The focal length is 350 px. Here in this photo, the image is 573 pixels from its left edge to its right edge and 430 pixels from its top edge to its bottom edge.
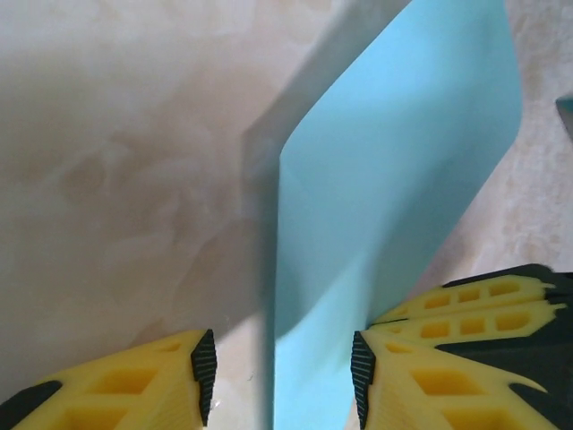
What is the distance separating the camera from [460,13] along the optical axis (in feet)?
0.473

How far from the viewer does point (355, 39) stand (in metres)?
0.116

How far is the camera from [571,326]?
0.307 feet

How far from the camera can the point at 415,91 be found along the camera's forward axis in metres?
0.135

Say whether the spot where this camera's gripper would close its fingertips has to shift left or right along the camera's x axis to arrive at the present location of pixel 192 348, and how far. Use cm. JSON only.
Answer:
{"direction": "left", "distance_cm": 2.0}

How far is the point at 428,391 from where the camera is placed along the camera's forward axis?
0.072 meters

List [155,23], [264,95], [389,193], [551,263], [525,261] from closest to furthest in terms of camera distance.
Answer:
[155,23]
[264,95]
[389,193]
[525,261]
[551,263]

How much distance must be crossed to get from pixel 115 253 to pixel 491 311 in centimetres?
11.5

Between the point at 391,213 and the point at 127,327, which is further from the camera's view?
the point at 391,213

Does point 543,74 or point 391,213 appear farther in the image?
point 543,74

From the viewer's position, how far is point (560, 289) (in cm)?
11.2

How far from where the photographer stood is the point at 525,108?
228mm

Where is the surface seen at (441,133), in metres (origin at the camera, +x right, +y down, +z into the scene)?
(0.070, -0.036, 0.151)

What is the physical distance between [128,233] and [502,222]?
235 millimetres

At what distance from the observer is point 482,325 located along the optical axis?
113mm

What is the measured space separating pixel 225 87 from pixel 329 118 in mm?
38

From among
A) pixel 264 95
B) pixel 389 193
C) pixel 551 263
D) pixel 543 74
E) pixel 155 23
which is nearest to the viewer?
pixel 155 23

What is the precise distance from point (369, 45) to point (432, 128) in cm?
4.9

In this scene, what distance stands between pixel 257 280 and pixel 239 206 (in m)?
0.023

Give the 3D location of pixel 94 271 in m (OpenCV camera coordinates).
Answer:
(-0.040, 0.011, 0.075)

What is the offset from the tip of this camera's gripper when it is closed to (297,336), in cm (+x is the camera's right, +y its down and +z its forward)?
(0.5, 0.5, 2.2)

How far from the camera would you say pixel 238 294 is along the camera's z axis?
0.100 m

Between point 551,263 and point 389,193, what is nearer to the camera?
point 389,193

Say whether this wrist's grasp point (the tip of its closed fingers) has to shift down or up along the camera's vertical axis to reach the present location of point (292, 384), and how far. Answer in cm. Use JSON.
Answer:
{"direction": "down", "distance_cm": 2.1}

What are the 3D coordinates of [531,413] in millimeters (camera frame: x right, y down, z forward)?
(40, 31, 55)

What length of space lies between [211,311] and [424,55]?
0.399 feet

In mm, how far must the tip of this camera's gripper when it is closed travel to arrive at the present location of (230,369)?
20
